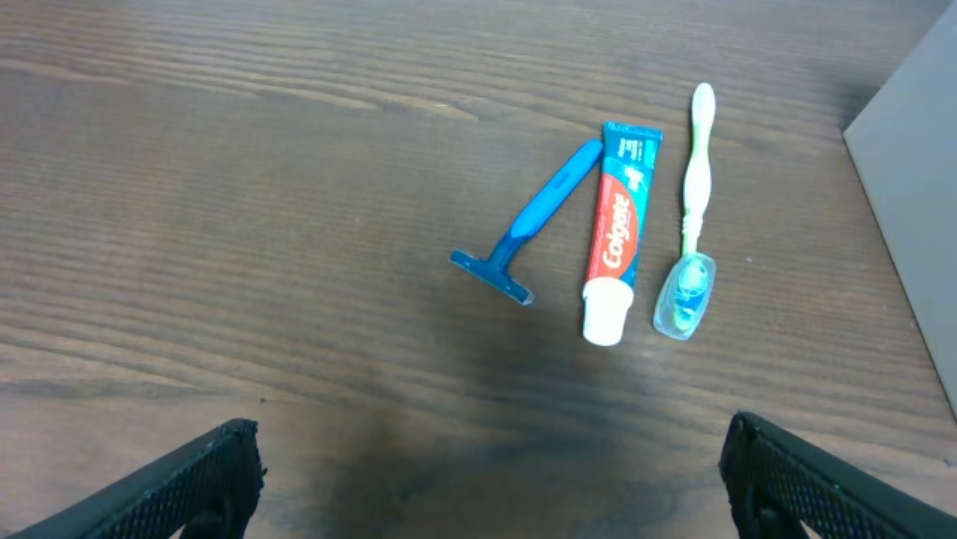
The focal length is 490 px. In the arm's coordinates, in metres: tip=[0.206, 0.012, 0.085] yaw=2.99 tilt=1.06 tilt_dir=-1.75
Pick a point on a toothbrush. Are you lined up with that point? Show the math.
Toothbrush: at (703, 102)
Spot straight below the gripper: (464, 514)
Offset right in the picture ≈ 0.141 m
Offset up in the picture ≈ 0.228 m
Picture right, in the arm's axes = (cos(yaw), sin(yaw)) = (cos(2.99), sin(2.99)) = (-0.989, 0.151)
Picture up, in the arm's axes = (-sin(yaw), cos(yaw)) = (-0.151, -0.989)
Move = offset right * picture right + offset up * picture up = 0.141 * (-0.989, 0.151) + 0.228 * (-0.151, -0.989) = (-0.174, -0.204) m
New position = tip + move = (0.206, 0.012) + (-0.174, -0.204) = (0.032, -0.192) m
Length of the move = sqrt((-0.174)^2 + (-0.204)^2) = 0.268 m
Lined up (within 0.02 m)? 0.268 >= 0.02, so no
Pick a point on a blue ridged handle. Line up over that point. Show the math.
Blue ridged handle: at (540, 210)
Spot straight below the gripper: (464, 514)
Offset right in the picture ≈ 0.033 m
Offset up in the picture ≈ 0.131 m
Picture right, in the arm's axes = (cos(yaw), sin(yaw)) = (cos(2.99), sin(2.99)) = (-0.989, 0.151)
Picture up, in the arm's axes = (-sin(yaw), cos(yaw)) = (-0.151, -0.989)
Move = offset right * picture right + offset up * picture up = 0.033 * (-0.989, 0.151) + 0.131 * (-0.151, -0.989) = (-0.052, -0.125) m
New position = tip + move = (0.206, 0.012) + (-0.052, -0.125) = (0.154, -0.113) m
Length of the move = sqrt((-0.052)^2 + (-0.125)^2) = 0.135 m
Lined up already (within 0.02 m)? 0.135 >= 0.02, so no
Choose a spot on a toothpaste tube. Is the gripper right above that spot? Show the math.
Toothpaste tube: at (633, 142)
Spot straight below the gripper: (464, 514)
Offset right in the picture ≈ 0.089 m
Offset up in the picture ≈ 0.186 m
Picture right, in the arm's axes = (cos(yaw), sin(yaw)) = (cos(2.99), sin(2.99)) = (-0.989, 0.151)
Picture up, in the arm's axes = (-sin(yaw), cos(yaw)) = (-0.151, -0.989)
Move = offset right * picture right + offset up * picture up = 0.089 * (-0.989, 0.151) + 0.186 * (-0.151, -0.989) = (-0.116, -0.171) m
New position = tip + move = (0.206, 0.012) + (-0.116, -0.171) = (0.090, -0.159) m
Length of the move = sqrt((-0.116)^2 + (-0.171)^2) = 0.207 m
Lined up (within 0.02 m)? 0.207 >= 0.02, so no
